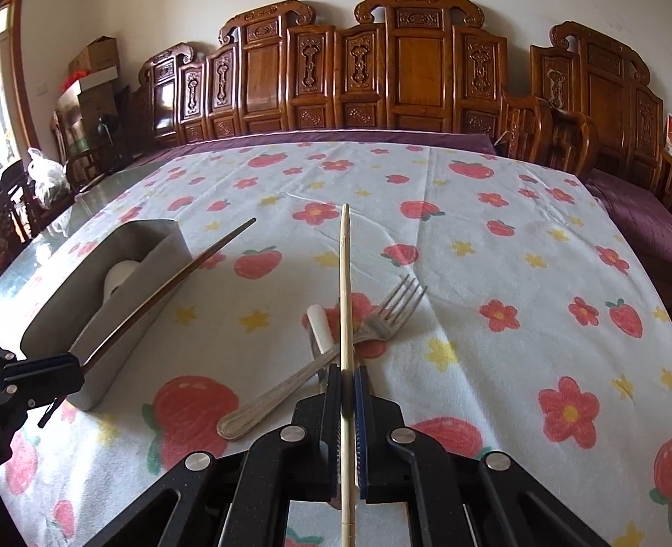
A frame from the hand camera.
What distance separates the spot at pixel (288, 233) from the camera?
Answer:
343 mm
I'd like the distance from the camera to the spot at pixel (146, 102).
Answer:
1437 mm
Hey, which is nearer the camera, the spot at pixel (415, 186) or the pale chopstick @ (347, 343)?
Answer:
the pale chopstick @ (347, 343)
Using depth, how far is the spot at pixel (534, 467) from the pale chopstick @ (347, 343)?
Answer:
142 mm
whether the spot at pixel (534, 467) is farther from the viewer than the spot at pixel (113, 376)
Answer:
nope
